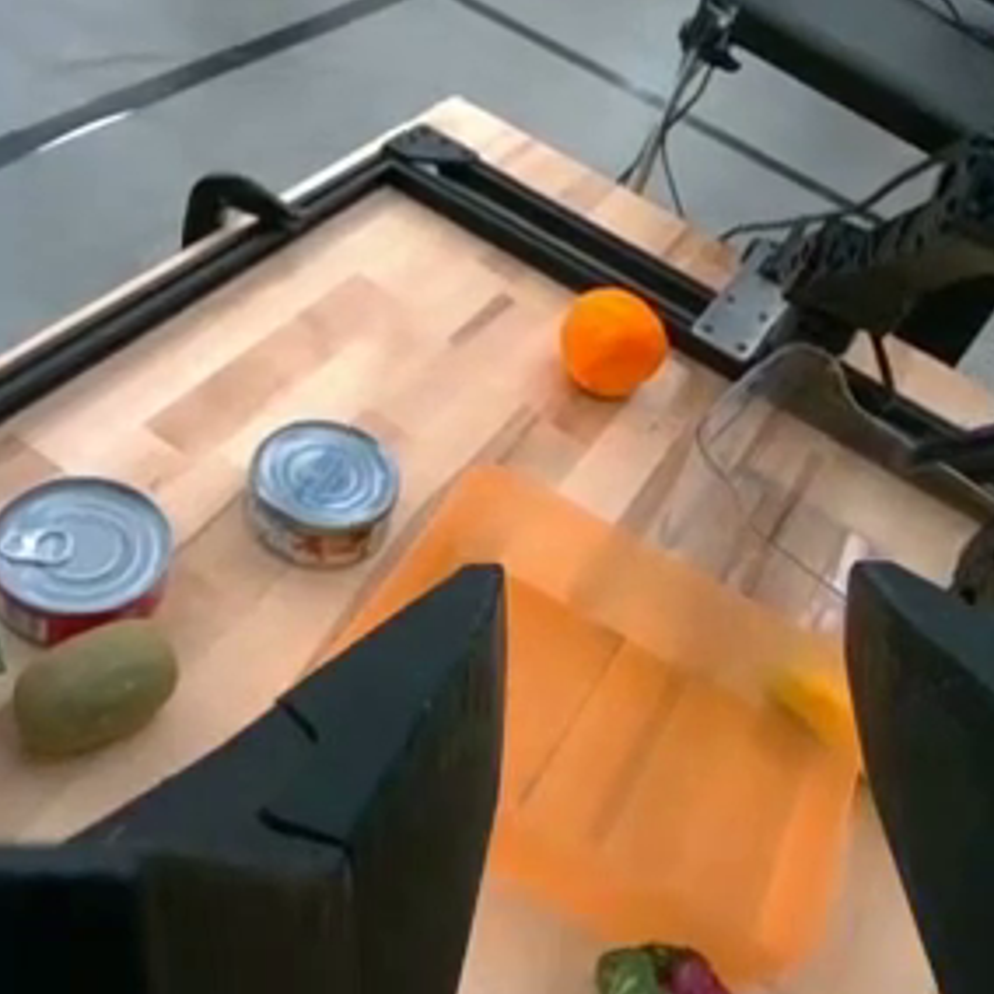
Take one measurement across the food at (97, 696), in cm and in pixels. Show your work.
Real span ≈ 4.9 cm
Opposite edges: (70, 641), (118, 738)
Span in the image = √((118 − 70)² + (738 − 641)²) = 108 px
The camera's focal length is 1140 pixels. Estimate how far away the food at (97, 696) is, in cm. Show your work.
Distance from the camera = focal length × real span ÷ span in the image = 1140 × 4.9 ÷ 108 = 51.7 cm
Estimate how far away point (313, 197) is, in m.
0.861
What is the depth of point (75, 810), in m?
0.497
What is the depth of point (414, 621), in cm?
8.9
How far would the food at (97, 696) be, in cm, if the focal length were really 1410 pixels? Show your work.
Distance from the camera = focal length × real span ÷ span in the image = 1410 × 4.9 ÷ 108 = 64.0 cm
